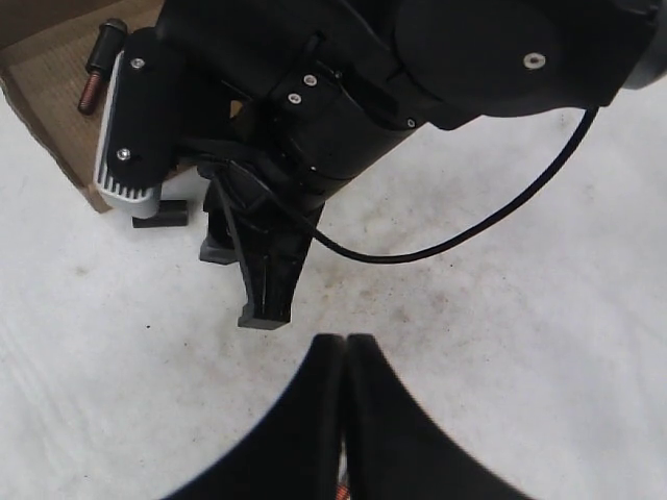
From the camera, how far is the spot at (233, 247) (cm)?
27.6
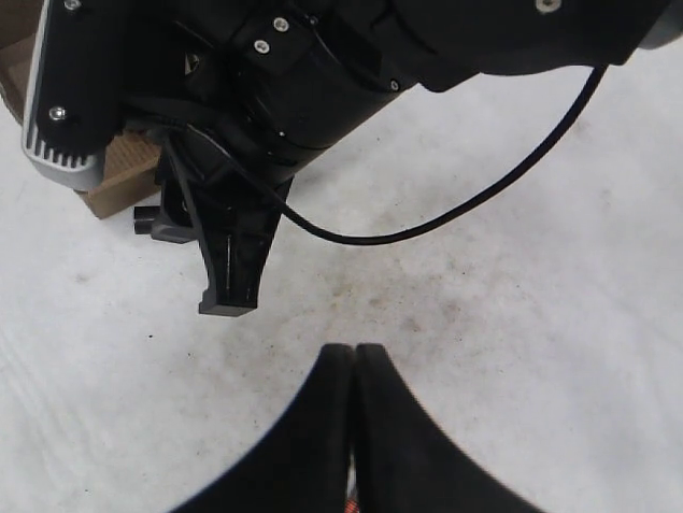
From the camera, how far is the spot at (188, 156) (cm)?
23.3
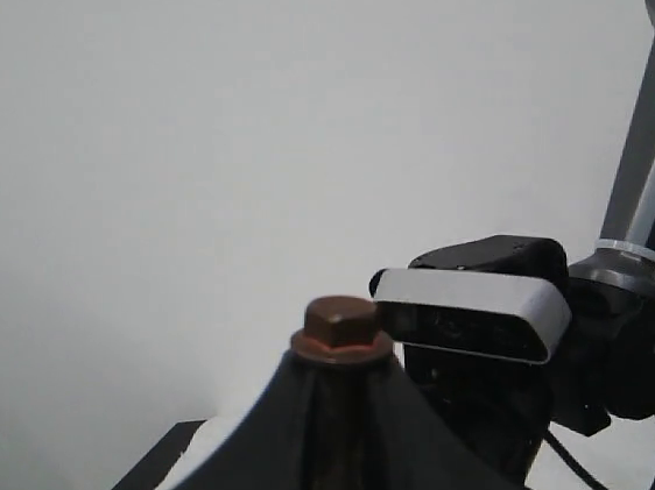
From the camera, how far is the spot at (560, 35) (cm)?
62.7
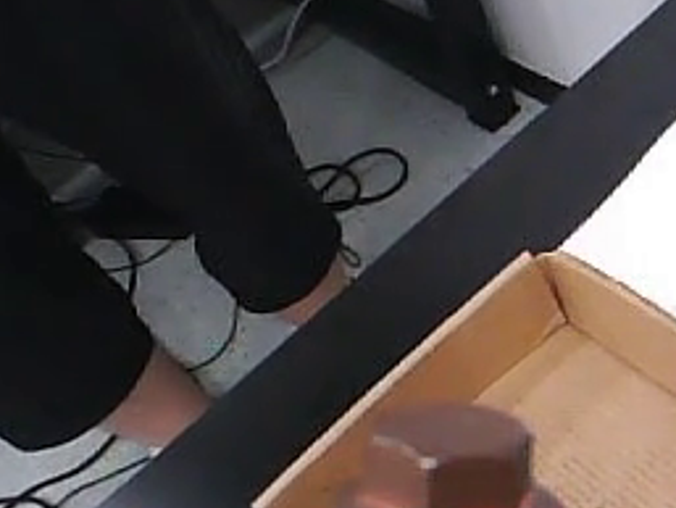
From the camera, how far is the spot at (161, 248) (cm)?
190.2
